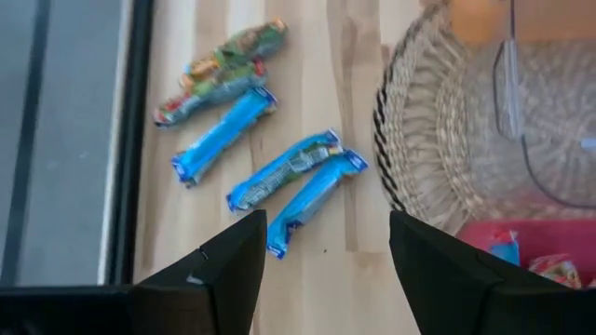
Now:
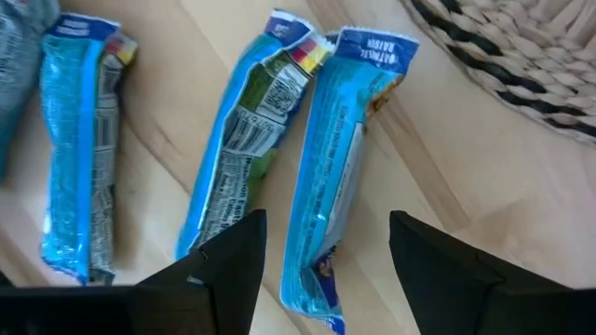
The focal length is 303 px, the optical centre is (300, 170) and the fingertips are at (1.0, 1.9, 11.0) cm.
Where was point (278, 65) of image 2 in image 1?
[322, 146]
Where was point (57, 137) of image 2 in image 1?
[228, 120]
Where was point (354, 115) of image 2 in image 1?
[337, 176]
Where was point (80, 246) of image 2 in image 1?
[197, 163]
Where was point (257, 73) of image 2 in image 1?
[314, 144]
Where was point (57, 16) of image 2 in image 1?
[259, 85]
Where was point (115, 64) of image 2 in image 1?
[265, 111]
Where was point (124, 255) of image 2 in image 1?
[206, 180]
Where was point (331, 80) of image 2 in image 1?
[336, 161]
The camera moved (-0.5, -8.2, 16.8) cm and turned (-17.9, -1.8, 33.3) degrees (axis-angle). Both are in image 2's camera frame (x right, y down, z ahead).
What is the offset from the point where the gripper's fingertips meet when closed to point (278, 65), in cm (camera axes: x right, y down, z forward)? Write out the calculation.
Same point in image 1: (322, 146)
Lens distortion: small, but the point shifts too little to triangulate reliably
Depth by eye ≈ 11.0 cm
Right of the camera = (x − centre x) × depth ÷ focal length = (278 − 300) × 11.0 ÷ 303 = -0.8 cm
Down from the camera = (y − centre y) × depth ÷ focal length = (65 − 170) × 11.0 ÷ 303 = -3.8 cm
Offset = (right, down, depth) − fingertips = (-0.8, -3.8, 11.0) − (1.0, 1.9, 11.0) = (-1.8, -5.7, 0.0) cm
Between the fingers? no
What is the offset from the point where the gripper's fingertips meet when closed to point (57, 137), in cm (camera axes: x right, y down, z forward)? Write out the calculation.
Same point in image 1: (228, 120)
Lens distortion: small
Without the rotation = (228, 120) rotated by (17.9, 1.8, -33.3) degrees = (187, 72)
Shift in x = 187 − 57 = 130 px
Pixels from centre = 187 − 300 = -113 px
Depth = (focal length × move right − pixels from centre × move ahead) ÷ shift = (303 × (-0.5) − (-113) × 16.8) ÷ 130 = (-151.5 − (-1898.4)) ÷ 130 = 1746.9 ÷ 130 = 13.4 cm
Right of the camera ≈ -10.9 cm
Down from the camera ≈ -1.5 cm
Offset = (right, down, depth) − fingertips = (-10.9, -1.5, 13.4) − (1.0, 1.9, 11.0) = (-11.9, -3.4, 2.4) cm
Between the fingers? no
